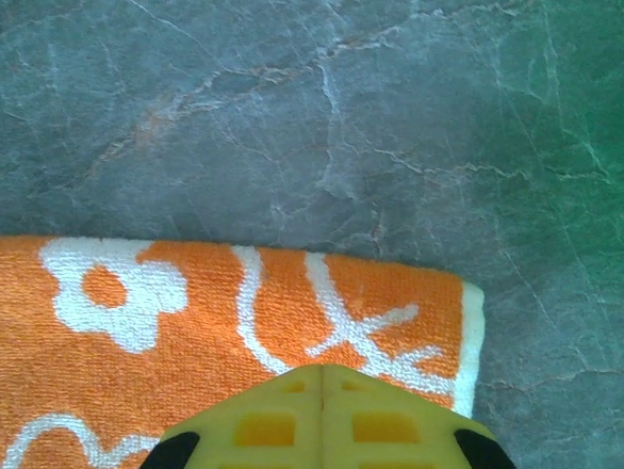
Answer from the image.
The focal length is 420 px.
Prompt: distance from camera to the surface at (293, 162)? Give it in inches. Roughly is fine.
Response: 5 inches

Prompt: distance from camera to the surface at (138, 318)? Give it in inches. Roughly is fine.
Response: 5 inches

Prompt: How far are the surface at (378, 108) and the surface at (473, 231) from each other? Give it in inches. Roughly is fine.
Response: 2 inches

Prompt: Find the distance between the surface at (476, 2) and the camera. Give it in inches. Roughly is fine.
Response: 5 inches

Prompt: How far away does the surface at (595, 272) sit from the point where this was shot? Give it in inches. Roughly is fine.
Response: 5 inches

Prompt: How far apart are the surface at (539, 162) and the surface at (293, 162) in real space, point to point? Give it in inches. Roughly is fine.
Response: 3 inches

